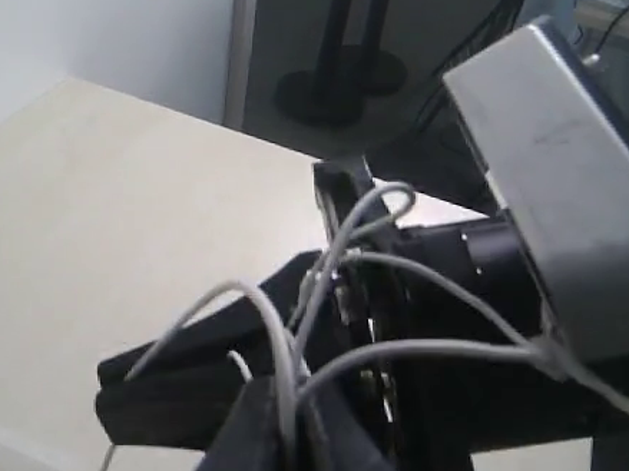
the spot at x=17, y=78 observed depth: 83.6cm.
measured depth of the spot at x=589, y=258: 14.8cm.
the spot at x=45, y=288 distance to camera: 64.5cm.
the spot at x=421, y=294 camera depth: 19.6cm.
